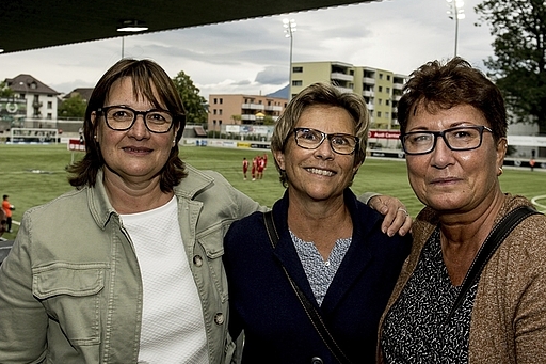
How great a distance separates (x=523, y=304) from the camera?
5.34ft

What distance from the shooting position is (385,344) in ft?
6.93

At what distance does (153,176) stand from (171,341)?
61 centimetres

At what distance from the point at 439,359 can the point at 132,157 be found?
4.13 ft

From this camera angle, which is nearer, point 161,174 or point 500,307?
point 500,307

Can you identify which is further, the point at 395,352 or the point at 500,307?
the point at 395,352

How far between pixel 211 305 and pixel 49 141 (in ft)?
214

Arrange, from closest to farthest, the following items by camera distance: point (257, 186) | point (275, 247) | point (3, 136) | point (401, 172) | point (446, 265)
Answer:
point (446, 265) → point (275, 247) → point (257, 186) → point (401, 172) → point (3, 136)

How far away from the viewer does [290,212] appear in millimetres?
2550

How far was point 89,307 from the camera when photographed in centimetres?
209

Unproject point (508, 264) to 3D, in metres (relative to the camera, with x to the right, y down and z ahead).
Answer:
(0.67, 0.23, 1.70)

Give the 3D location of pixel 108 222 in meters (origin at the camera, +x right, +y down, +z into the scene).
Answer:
(-0.58, 0.14, 2.18)

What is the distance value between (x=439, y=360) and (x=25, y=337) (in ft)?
4.45

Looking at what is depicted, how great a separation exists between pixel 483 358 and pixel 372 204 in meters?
1.08

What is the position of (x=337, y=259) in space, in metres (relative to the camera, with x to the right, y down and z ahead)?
(0.26, 0.31, 2.45)

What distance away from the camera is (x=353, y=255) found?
2.35 m

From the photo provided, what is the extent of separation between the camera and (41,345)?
2.15 meters

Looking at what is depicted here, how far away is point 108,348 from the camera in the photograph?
2.09 m

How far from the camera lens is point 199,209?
7.86 feet

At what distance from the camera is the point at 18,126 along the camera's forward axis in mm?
77012

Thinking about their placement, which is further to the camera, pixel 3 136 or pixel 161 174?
pixel 3 136

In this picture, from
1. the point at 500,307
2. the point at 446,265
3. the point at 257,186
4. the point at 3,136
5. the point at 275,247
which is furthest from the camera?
the point at 3,136

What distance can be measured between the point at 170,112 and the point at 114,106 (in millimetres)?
201
